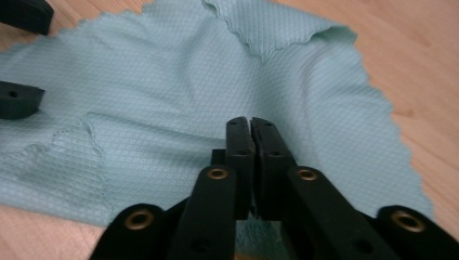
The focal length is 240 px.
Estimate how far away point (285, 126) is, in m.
0.114
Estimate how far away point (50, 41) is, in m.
0.143
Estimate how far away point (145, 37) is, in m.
0.149
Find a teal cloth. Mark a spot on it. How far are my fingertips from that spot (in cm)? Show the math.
Where the fingertips would meet: pixel (247, 143), depth ≈ 11.2 cm
Teal cloth: pixel (148, 76), depth ≈ 13.9 cm
Forward = object depth − fingertip depth = 13.9 − 11.2 = 2.7 cm
Right of the fingertips ≈ -5.6 cm
Down from the fingertips ≈ -3.8 cm
Distance = √(forward² + right² + down²) = √(2.7² + (-5.6)² + (-3.8)²) = 7.3 cm
